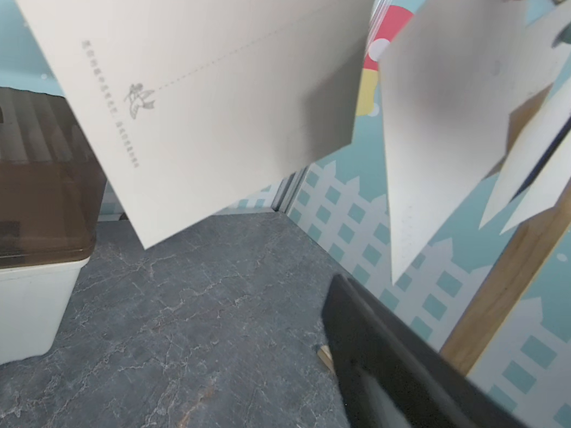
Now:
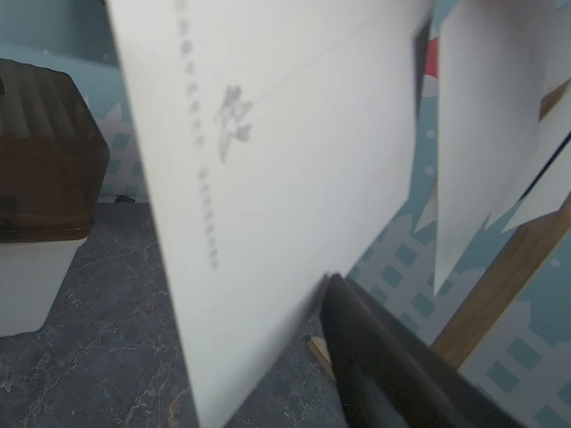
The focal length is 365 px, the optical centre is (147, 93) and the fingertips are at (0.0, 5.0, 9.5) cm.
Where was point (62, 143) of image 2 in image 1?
[61, 167]
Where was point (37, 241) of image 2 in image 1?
[40, 264]
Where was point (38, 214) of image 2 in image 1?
[41, 236]
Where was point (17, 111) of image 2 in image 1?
[16, 138]
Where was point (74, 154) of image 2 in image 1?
[72, 176]
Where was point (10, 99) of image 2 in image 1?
[9, 126]
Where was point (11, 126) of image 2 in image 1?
[10, 153]
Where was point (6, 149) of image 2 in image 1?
[6, 176]
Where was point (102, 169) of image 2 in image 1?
[101, 189]
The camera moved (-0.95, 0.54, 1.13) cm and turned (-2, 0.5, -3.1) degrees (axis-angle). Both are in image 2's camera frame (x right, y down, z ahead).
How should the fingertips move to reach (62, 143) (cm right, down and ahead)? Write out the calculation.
In image 1: (61, 167)
Lens distortion: small
Corrected for the turn = (61, 167) rotated by (2, -0.5, 3.1) degrees = (55, 149)
Parallax in x = 55 - 62 = -7 px, too small to triangulate
Depth ≈ 29.7 cm
Right of the camera ≈ -6.9 cm
Down from the camera ≈ 3.8 cm
Offset = (right, down, depth) - fingertips = (-6.9, 3.8, 29.7) - (0.0, 5.0, 9.5) = (-6.9, -1.2, 20.2) cm
Is that point where the fingertips would close? no
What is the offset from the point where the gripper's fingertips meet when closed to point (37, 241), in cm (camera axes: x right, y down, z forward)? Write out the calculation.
In image 1: (40, 264)
Lens distortion: small
Corrected for the turn = (40, 264) rotated by (2, -0.5, 3.1) degrees = (30, 243)
Parallax in x = 30 - 37 = -7 px, too small to triangulate
Depth ≈ 30.4 cm
Right of the camera ≈ -9.1 cm
Down from the camera ≈ 11.6 cm
Offset = (right, down, depth) - fingertips = (-9.1, 11.6, 30.4) - (0.0, 5.0, 9.5) = (-9.1, 6.6, 20.9) cm
Is that point where the fingertips would close? no
